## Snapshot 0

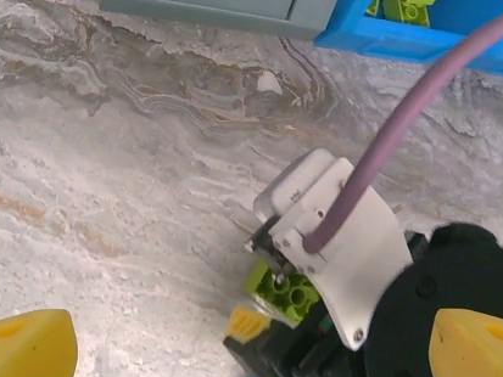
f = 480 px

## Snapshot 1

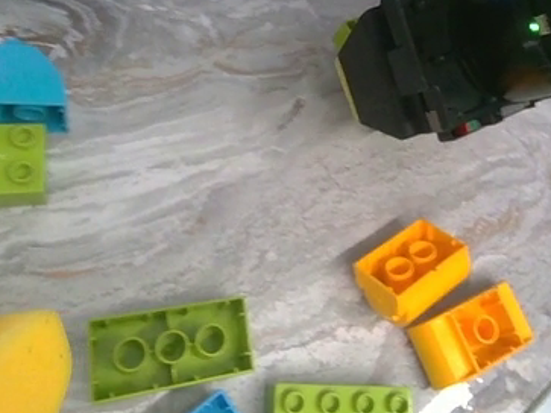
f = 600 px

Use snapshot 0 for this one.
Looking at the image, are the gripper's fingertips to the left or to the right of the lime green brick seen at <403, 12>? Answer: Left
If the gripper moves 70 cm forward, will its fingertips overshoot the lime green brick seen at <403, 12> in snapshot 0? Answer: Yes
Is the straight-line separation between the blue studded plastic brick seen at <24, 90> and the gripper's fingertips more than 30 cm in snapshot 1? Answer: No
